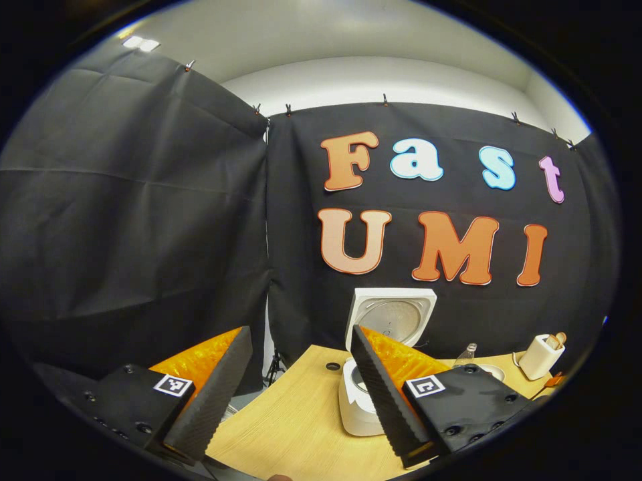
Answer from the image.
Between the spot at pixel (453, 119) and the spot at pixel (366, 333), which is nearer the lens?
the spot at pixel (366, 333)
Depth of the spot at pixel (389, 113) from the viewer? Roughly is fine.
84 cm
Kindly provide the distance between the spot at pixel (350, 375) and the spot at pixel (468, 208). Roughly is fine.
80 cm
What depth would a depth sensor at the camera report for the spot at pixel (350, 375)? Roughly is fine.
45 cm
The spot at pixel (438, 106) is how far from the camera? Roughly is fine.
75 cm
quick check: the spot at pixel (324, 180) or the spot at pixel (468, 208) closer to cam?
the spot at pixel (468, 208)
